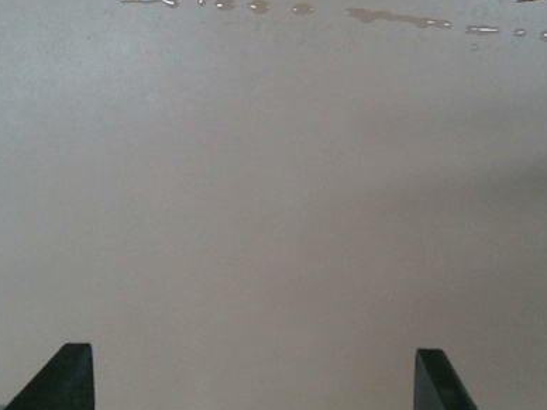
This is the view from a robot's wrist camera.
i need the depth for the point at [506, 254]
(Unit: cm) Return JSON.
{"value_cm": 63.4}
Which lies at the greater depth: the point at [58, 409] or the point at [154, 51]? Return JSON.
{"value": "point at [154, 51]"}
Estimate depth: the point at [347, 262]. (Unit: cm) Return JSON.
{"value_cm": 64.2}
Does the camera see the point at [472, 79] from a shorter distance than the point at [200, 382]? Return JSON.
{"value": true}
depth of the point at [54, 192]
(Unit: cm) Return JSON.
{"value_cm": 63.0}
